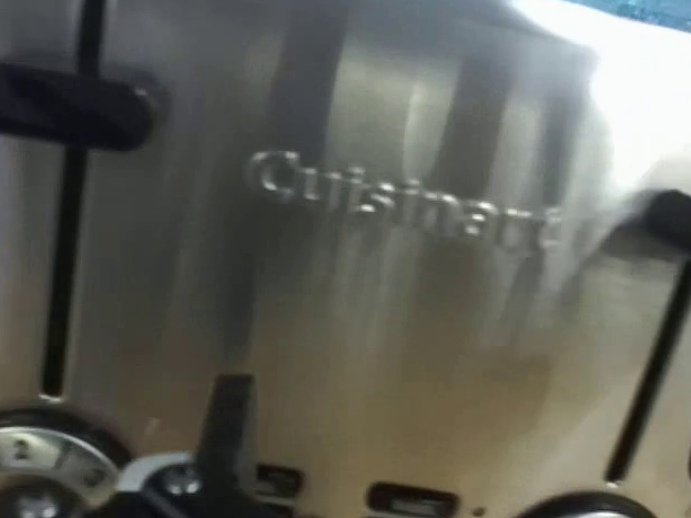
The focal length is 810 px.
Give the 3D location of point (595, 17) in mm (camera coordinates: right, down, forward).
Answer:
(54, -53, 182)

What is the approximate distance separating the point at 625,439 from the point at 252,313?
10.0cm

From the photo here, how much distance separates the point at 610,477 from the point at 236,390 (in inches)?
4.41

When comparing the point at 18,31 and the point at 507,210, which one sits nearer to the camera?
the point at 18,31

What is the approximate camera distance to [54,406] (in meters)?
0.186

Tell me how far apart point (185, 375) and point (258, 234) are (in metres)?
0.038

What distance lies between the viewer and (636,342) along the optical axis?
195 millimetres

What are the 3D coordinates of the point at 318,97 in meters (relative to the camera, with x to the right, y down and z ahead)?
(-0.006, -0.033, 0.170)

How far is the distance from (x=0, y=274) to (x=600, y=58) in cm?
13.7

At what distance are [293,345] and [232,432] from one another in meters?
0.057

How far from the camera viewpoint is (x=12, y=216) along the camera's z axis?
17.1 centimetres

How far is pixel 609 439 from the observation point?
0.667 ft

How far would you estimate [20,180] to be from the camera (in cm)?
16.9

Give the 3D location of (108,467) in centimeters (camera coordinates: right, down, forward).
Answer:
(-5.5, 4.8, 18.5)

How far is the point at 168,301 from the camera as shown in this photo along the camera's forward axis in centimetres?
18.0

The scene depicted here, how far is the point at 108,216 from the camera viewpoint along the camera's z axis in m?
0.173

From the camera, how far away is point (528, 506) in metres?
0.208

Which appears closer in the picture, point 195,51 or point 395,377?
point 195,51

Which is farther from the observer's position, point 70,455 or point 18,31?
point 70,455

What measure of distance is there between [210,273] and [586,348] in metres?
0.090

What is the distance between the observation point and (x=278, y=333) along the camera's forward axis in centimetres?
18.5
